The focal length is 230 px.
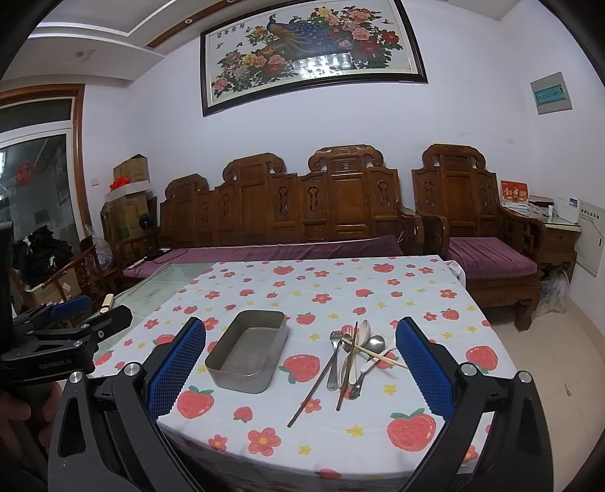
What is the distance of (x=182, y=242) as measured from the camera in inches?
75.84

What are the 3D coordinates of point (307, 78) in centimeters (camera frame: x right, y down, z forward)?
(4.9, -130.3, 135.4)

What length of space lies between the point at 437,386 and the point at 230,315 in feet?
2.102

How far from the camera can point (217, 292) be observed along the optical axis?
79.3 centimetres

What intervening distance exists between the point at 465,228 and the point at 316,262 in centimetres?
114.9

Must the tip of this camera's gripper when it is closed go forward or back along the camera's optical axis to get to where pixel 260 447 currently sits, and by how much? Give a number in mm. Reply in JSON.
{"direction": "forward", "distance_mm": 133}

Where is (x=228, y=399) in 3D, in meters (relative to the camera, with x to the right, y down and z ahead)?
(-0.136, 0.269, 0.358)

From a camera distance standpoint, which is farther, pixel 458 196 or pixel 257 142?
pixel 257 142

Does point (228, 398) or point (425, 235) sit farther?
point (425, 235)

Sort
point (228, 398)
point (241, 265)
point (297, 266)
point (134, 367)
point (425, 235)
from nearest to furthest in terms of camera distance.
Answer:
point (134, 367) → point (228, 398) → point (297, 266) → point (241, 265) → point (425, 235)

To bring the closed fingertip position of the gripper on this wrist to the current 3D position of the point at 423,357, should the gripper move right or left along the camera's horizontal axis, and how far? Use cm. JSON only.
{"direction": "right", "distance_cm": 5.1}

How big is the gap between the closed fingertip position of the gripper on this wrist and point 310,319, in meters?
0.476

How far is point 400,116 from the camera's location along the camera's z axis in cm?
131.0

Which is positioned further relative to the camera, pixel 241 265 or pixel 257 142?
pixel 257 142

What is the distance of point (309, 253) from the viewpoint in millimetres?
1393

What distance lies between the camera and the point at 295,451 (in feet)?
0.836

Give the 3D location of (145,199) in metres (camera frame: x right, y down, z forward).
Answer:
(-1.546, -0.550, 1.882)

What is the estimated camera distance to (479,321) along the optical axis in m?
0.442

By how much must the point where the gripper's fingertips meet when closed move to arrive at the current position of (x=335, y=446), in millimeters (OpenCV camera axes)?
(49, 246, 127)

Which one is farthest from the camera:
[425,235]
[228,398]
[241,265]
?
[425,235]

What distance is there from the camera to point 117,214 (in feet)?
5.476

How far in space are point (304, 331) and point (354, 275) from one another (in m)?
0.328

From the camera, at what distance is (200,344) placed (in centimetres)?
10.6

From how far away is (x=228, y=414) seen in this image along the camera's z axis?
0.326 meters

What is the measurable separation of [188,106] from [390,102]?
1714 mm

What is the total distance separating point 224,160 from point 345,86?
1120 mm

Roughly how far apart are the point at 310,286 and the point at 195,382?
18.52 inches
